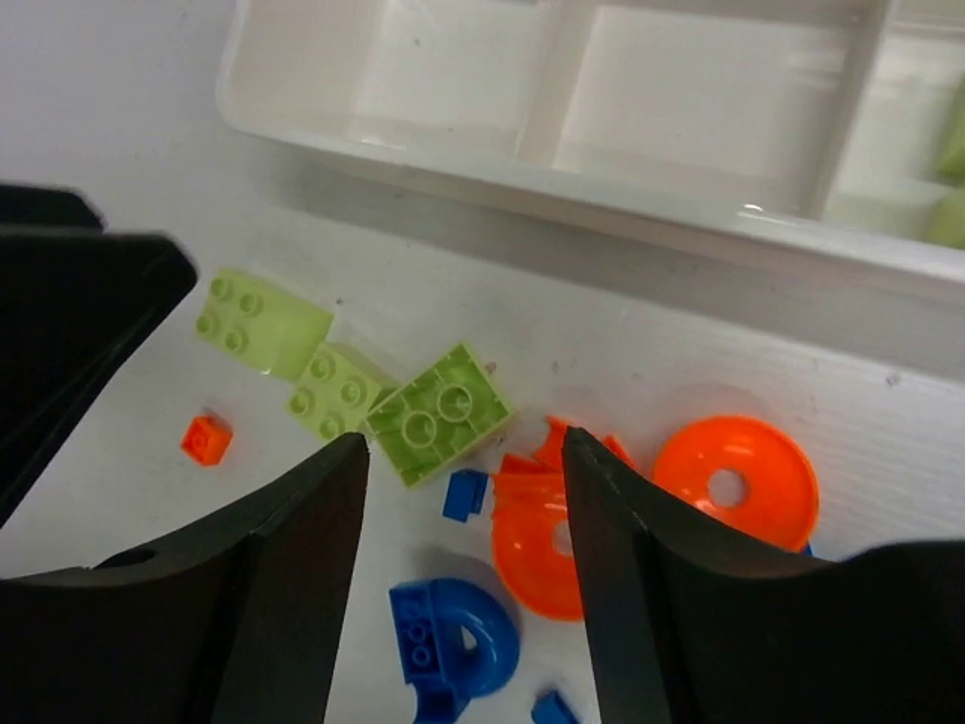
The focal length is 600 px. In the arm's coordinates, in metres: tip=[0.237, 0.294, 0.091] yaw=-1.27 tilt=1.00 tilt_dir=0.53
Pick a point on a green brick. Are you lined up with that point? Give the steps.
Green brick: pixel (439, 412)
Where the gripper would land if lowered vertically: (535, 435)
Gap right in the picture ≈ -0.028 m
Gap up in the picture ≈ 0.009 m
Picture right, in the arm's axes = (cos(yaw), sin(yaw)) = (cos(-1.27), sin(-1.27)) = (0.296, -0.955)
Picture up, in the arm's axes = (-sin(yaw), cos(yaw)) = (0.955, 0.296)
Move = gap right × picture right + gap up × picture up = -0.028 × (0.296, -0.955) + 0.009 × (0.955, 0.296) = (0.000, 0.029) m
Goal = tip + move = (0.237, 0.294) + (0.000, 0.029) = (0.237, 0.323) m
Length of the move = √(0.000² + 0.029²) = 0.029 m
Lined up (within 0.02 m)? 0.029 ≥ 0.02, so no
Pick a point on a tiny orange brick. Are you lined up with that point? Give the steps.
Tiny orange brick: pixel (207, 436)
Where the gripper would land if lowered vertically: (535, 435)
Gap right in the picture ≈ -0.142 m
Gap up in the picture ≈ -0.001 m
Picture right, in the arm's axes = (cos(yaw), sin(yaw)) = (cos(-1.27), sin(-1.27)) = (0.296, -0.955)
Picture up, in the arm's axes = (-sin(yaw), cos(yaw)) = (0.955, 0.296)
Move = gap right × picture right + gap up × picture up = -0.142 × (0.296, -0.955) + (-0.001) × (0.955, 0.296) = (-0.043, 0.135) m
Goal = tip + move = (0.237, 0.294) + (-0.043, 0.135) = (0.194, 0.429) m
Length of the move = √((-0.043)² + 0.135²) = 0.142 m
Lined up (within 0.02 m)? 0.142 ≥ 0.02, so no
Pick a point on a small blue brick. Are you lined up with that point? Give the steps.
Small blue brick: pixel (465, 495)
Where the gripper would land if lowered vertically: (535, 435)
Gap right in the picture ≈ -0.022 m
Gap up in the picture ≈ -0.020 m
Picture right, in the arm's axes = (cos(yaw), sin(yaw)) = (cos(-1.27), sin(-1.27)) = (0.296, -0.955)
Picture up, in the arm's axes = (-sin(yaw), cos(yaw)) = (0.955, 0.296)
Move = gap right × picture right + gap up × picture up = -0.022 × (0.296, -0.955) + (-0.020) × (0.955, 0.296) = (-0.026, 0.015) m
Goal = tip + move = (0.237, 0.294) + (-0.026, 0.015) = (0.211, 0.309) m
Length of the move = √((-0.026)² + 0.015²) = 0.030 m
Lined up (within 0.02 m)? 0.030 ≥ 0.02, so no
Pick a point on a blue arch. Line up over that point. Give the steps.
Blue arch: pixel (453, 635)
Where the gripper would land if lowered vertically: (535, 435)
Gap right in the picture ≈ -0.029 m
Gap up in the picture ≈ -0.071 m
Picture right, in the arm's axes = (cos(yaw), sin(yaw)) = (cos(-1.27), sin(-1.27)) = (0.296, -0.955)
Picture up, in the arm's axes = (-sin(yaw), cos(yaw)) = (0.955, 0.296)
Move = gap right × picture right + gap up × picture up = -0.029 × (0.296, -0.955) + (-0.071) × (0.955, 0.296) = (-0.076, 0.007) m
Goal = tip + move = (0.237, 0.294) + (-0.076, 0.007) = (0.161, 0.301) m
Length of the move = √((-0.076)² + 0.007²) = 0.076 m
Lined up to begin with (within 0.02 m)? 0.076 ≥ 0.02, so no
